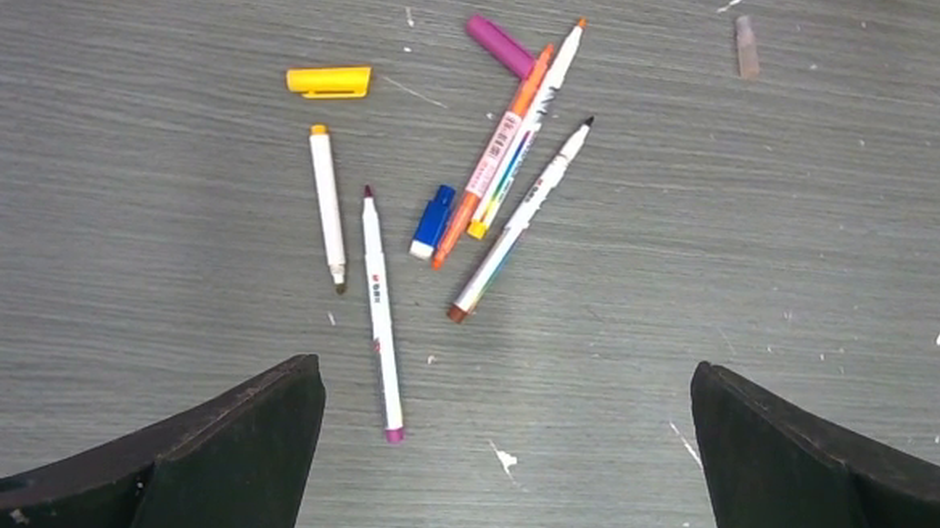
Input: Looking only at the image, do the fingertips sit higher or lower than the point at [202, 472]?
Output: In the image, the fingertips appear higher than the point at [202, 472].
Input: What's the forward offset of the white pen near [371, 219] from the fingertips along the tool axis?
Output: Ignoring sideways offset, the white pen near [371, 219] is ahead of the fingertips along the gripper's axis by 6.2 inches.
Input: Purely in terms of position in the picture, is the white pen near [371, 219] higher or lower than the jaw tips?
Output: In the picture, the white pen near [371, 219] appears higher than the jaw tips.
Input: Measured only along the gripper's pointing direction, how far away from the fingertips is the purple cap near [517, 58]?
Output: Along where the gripper points, the separation between its tips and the purple cap near [517, 58] is 9.1 inches.
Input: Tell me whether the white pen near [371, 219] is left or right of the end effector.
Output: Compared with the jaws, the white pen near [371, 219] is off to the left.
